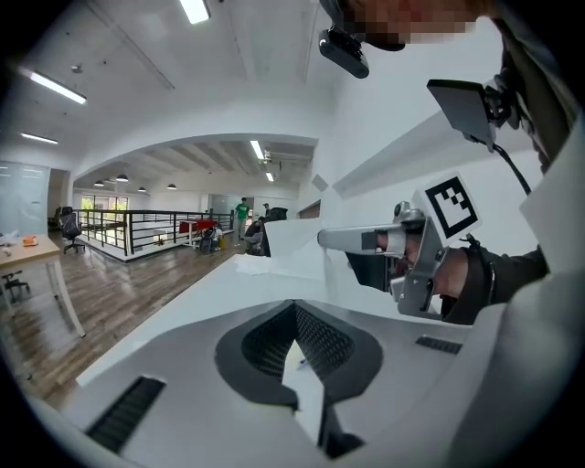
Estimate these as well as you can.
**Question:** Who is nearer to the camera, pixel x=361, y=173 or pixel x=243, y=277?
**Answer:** pixel x=243, y=277

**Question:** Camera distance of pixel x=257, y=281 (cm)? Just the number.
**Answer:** 60.4

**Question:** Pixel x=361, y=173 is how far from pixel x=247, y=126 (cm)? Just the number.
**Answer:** 159.4

